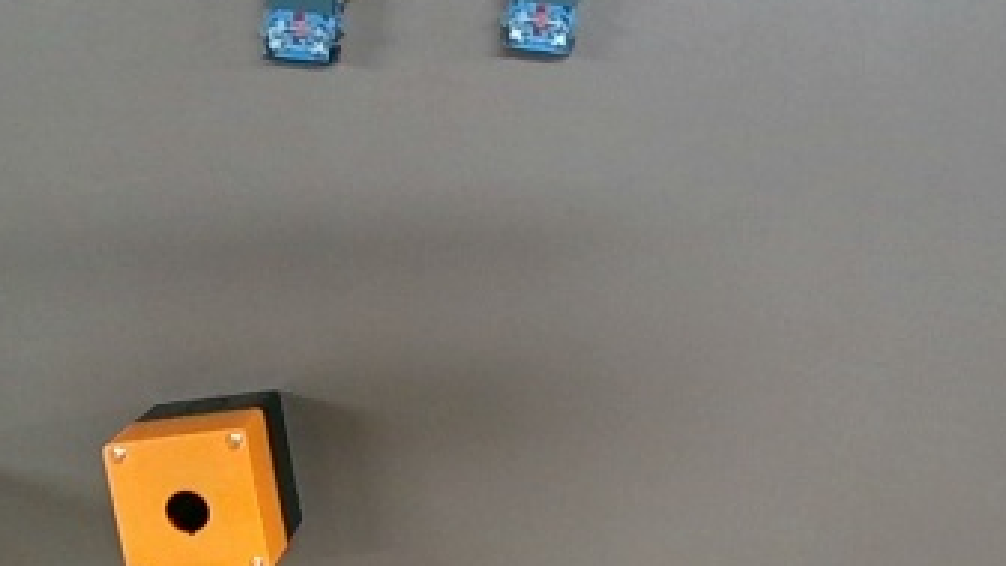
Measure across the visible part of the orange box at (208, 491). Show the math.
Actual span ≈ 9.1 cm
Edges: (112, 505), (296, 480)
Span in pixels = √((296 − 112)² + (505 − 480)²) = 186 px
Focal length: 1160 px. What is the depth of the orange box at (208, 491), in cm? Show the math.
Depth = focal length × actual span ÷ span in pixels = 1160 × 9.1 ÷ 186 = 56.8 cm
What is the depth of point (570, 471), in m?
0.631
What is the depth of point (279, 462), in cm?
60.9
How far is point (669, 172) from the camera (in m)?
0.606
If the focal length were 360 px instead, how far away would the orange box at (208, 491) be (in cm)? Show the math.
Depth = focal length × actual span ÷ span in pixels = 360 × 9.1 ÷ 186 = 17.6 cm
